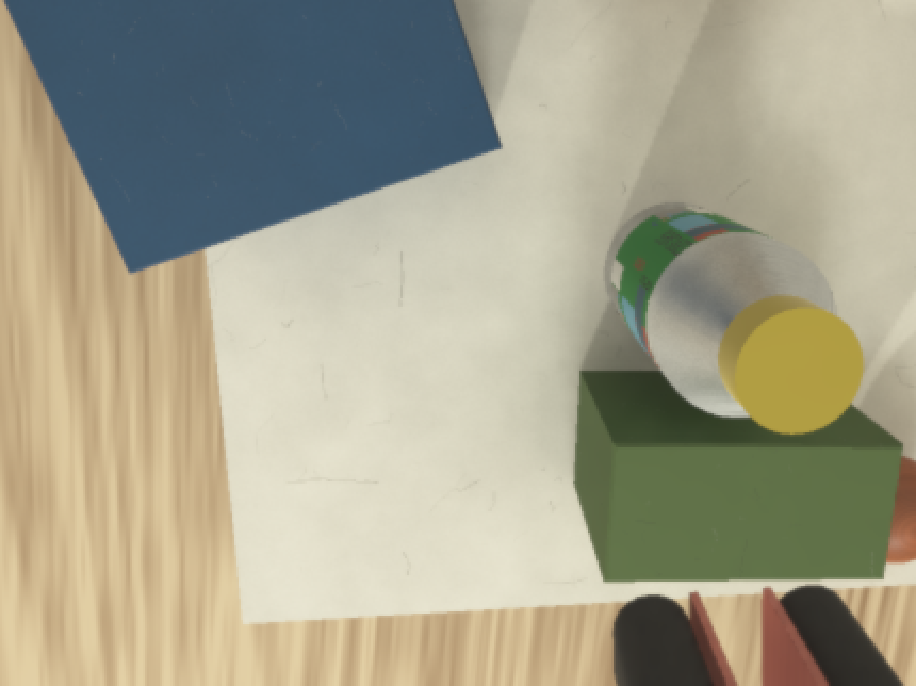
**Question:** if the hand moves 70 mm straight ahead, does it still fall short of the bottle
Write 1 for yes and 0 for no.
**Answer:** 1

**Question:** Identify whether the end effector should move up or down in the wrist image to point at the bottle.
**Answer:** up

**Question:** Tell me how to nudge the arm so it's aiming right at the box @ (239, 64).
**Answer:** 88 mm to the left and 75 mm up

**Question:** Is the bottle sitting left or right of the fingertips?
**Answer:** right

**Question:** How far forward until the jaws are level with the block @ (727, 488)?
**Answer:** approximately 143 mm

